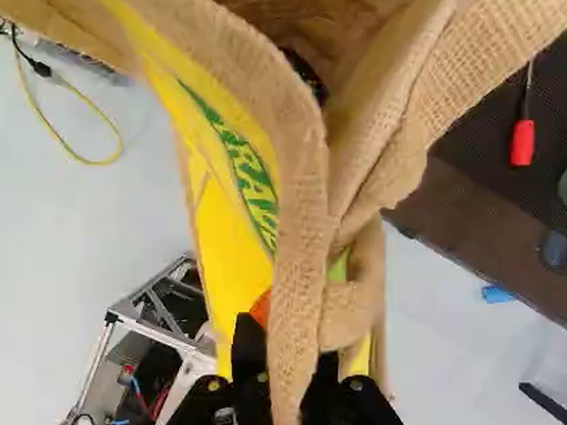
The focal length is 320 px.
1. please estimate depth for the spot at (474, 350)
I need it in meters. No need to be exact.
It's 1.17 meters away.
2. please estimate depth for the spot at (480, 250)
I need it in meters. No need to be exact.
It's 0.51 meters away.
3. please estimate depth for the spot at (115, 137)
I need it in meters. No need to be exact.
It's 1.13 meters away.
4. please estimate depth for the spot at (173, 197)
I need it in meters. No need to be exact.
It's 1.14 meters away.
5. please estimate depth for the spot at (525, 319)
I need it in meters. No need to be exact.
It's 1.16 meters away.
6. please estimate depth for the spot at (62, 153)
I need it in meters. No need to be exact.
It's 1.14 meters away.
